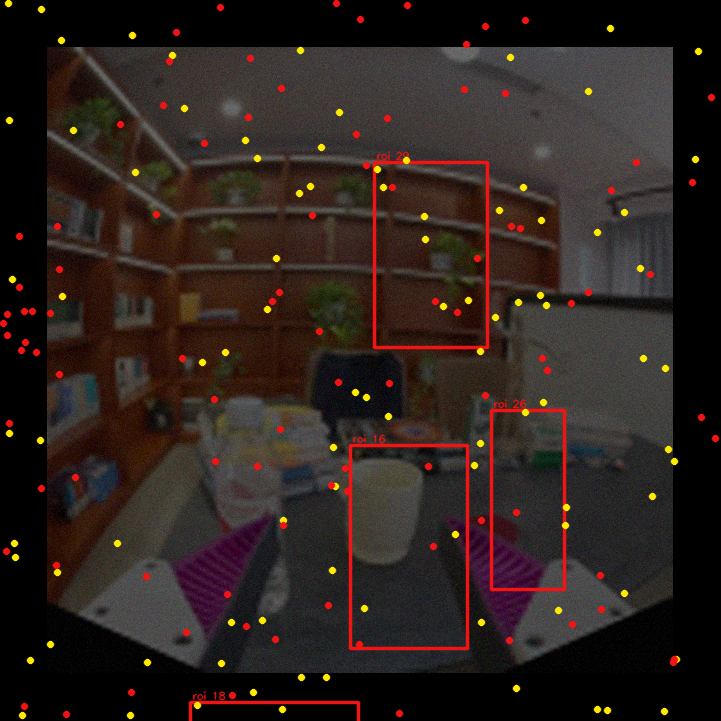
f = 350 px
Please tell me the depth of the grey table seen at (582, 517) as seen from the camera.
0.4 m

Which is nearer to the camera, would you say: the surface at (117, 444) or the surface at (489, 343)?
the surface at (117, 444)

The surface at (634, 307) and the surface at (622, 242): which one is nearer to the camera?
the surface at (634, 307)

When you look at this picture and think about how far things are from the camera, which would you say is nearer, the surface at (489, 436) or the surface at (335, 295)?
the surface at (489, 436)

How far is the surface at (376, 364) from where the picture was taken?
1.3 m

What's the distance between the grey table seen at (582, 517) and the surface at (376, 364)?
0.9 m

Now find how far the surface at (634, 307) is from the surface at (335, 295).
1.9 m

